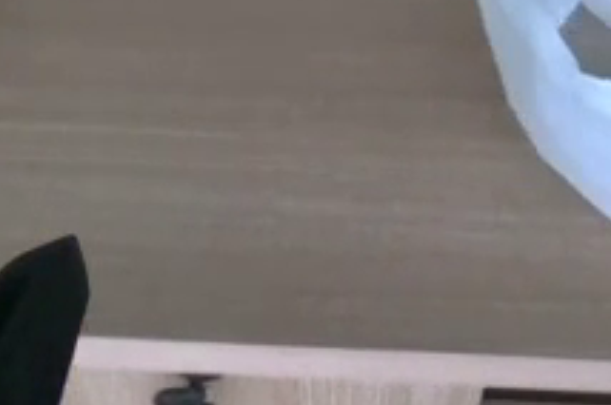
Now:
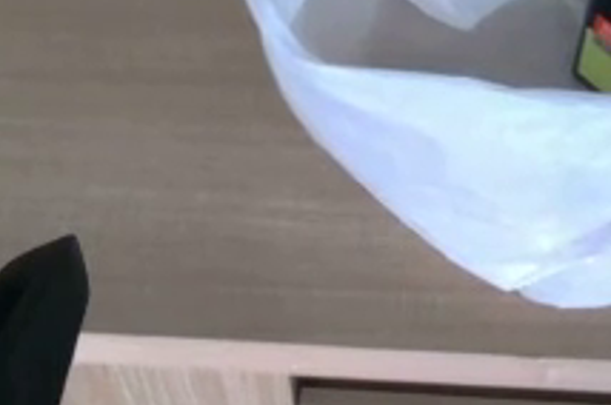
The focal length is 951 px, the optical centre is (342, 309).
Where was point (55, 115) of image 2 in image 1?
[239, 128]
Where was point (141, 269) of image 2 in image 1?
[342, 282]
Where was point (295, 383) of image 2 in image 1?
[484, 395]
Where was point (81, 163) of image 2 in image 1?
[273, 177]
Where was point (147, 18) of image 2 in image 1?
[315, 31]
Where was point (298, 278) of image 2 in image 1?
[508, 290]
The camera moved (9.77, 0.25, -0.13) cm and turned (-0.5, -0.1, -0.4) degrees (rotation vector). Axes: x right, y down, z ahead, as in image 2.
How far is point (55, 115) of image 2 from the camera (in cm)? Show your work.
Same point in image 1: (239, 128)
Lens distortion: small
Without the rotation = (239, 128) rotated by (0.5, 0.1, 0.4) degrees = (242, 119)
Parallax in x = 242 - 55 = 187 px
Pixels from centre = 242 - 342 = -100 px
Depth = (focal length × move right - pixels from centre × move ahead) / parallax = (951 × 9.77 - (-100) × (-0.13)) / 187 = (9291.27 - 13) / 187 = 9278.27 / 187 = 49.6 cm
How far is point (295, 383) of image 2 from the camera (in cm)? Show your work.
Same point in image 1: (484, 395)
Lens distortion: small
Without the rotation = (484, 395) rotated by (0.5, 0.1, 0.4) degrees = (485, 388)
Parallax in x = 485 - 295 = 190 px
Pixels from centre = 485 - 342 = 143 px
Depth = (focal length × move right - pixels from centre × move ahead) / parallax = (951 × 9.77 - 143 × (-0.13)) / 190 = (9291.27 - (-18.59)) / 190 = 9309.86 / 190 = 49.0 cm
